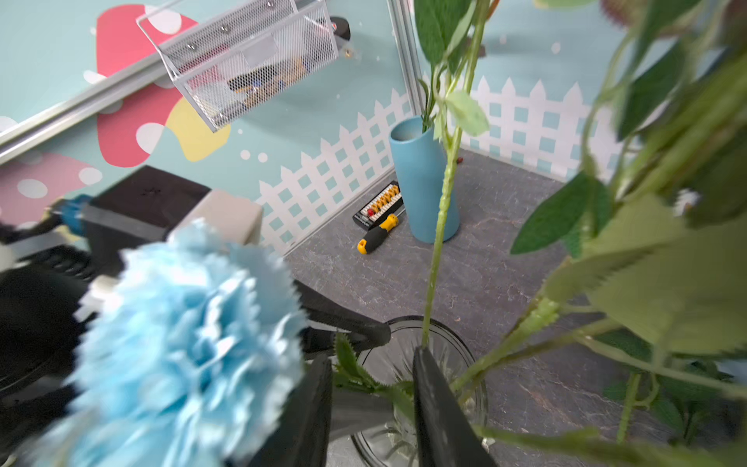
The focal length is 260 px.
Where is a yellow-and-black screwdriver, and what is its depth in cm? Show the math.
Pixel: (374, 237)
Endpoints: (358, 251), (398, 217)
Size in the image = √((398 − 358)² + (251 − 217)²) = 52 px
True size ≈ 11.1 cm
Distance = focal length × true size / size in the image = 260 × 11.1 / 52 = 55.5 cm
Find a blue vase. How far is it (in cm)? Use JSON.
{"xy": [418, 154], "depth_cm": 40.0}
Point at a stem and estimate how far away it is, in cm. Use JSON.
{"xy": [634, 380], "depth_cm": 27.7}
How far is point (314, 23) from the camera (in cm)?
42.4
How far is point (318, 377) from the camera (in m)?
0.08
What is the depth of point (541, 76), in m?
0.48
